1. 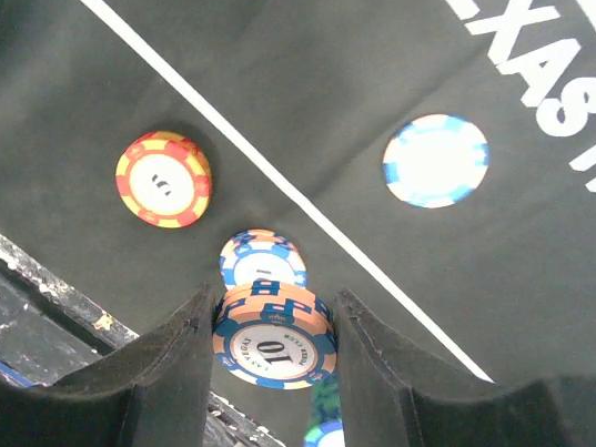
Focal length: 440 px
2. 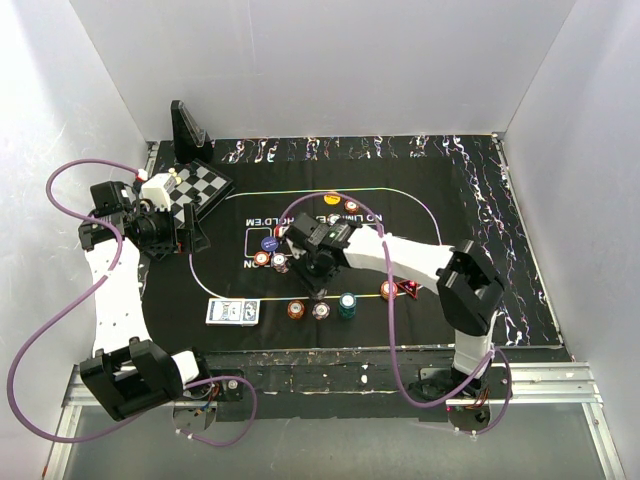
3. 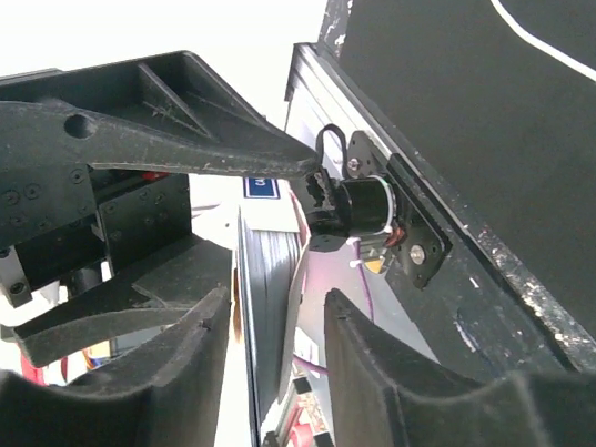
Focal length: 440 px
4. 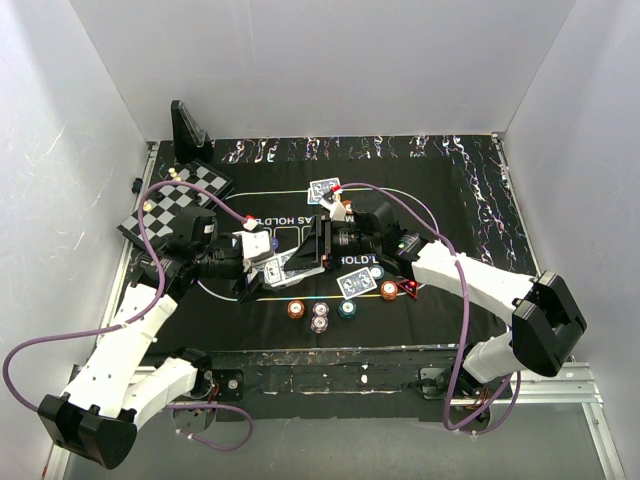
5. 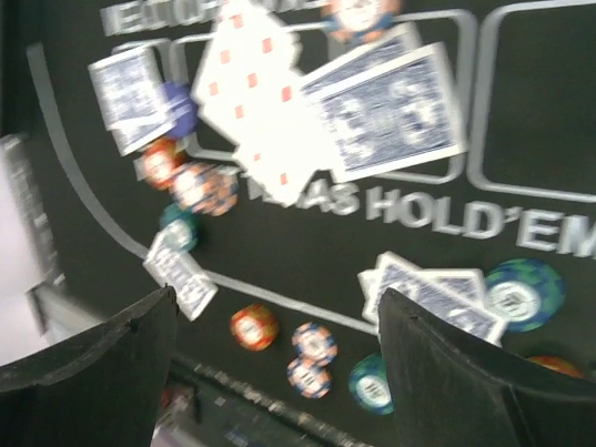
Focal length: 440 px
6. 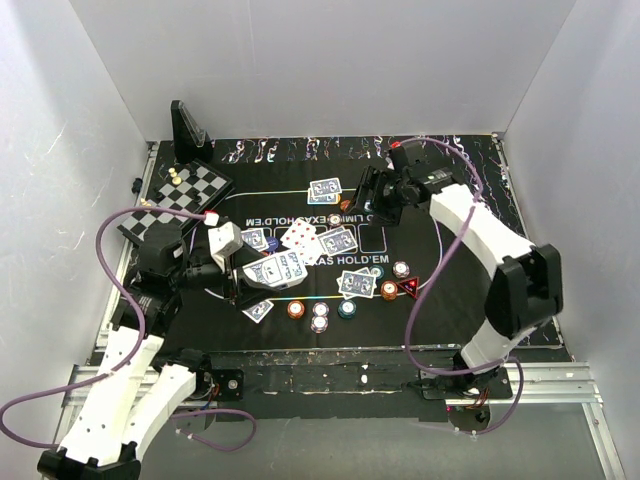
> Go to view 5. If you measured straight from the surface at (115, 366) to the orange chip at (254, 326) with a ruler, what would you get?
30.8 cm
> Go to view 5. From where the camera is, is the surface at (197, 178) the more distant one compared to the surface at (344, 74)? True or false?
true
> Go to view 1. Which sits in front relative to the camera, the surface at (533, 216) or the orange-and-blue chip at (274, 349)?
the orange-and-blue chip at (274, 349)
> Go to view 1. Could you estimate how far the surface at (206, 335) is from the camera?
12.1 cm
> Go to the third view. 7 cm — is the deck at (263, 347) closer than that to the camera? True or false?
false
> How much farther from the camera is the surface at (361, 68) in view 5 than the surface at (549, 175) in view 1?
8.7 cm
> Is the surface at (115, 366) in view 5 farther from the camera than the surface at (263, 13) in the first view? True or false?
false
